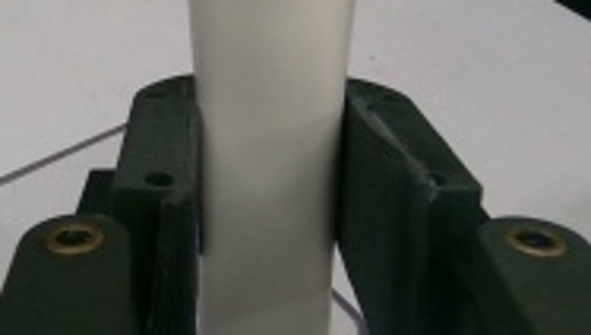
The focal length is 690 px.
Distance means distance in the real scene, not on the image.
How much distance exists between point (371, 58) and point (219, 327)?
0.275m

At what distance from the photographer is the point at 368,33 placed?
376 mm

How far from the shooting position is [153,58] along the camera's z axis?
0.323 m

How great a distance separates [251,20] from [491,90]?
0.293 meters

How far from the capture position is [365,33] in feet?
1.232

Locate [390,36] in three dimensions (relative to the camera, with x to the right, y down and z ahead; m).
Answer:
(0.051, -0.072, 0.380)

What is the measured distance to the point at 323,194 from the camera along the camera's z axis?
4.01 inches

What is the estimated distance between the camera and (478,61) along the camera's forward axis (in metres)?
0.380

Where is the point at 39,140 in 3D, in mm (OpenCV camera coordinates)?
(-104, -11, 270)

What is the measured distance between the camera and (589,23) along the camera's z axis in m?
0.438

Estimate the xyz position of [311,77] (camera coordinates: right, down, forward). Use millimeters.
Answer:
(2, -13, 96)

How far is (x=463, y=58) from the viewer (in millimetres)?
380

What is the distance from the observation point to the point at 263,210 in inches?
3.94

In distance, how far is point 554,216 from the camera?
0.308m

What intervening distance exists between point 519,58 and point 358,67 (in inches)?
3.97
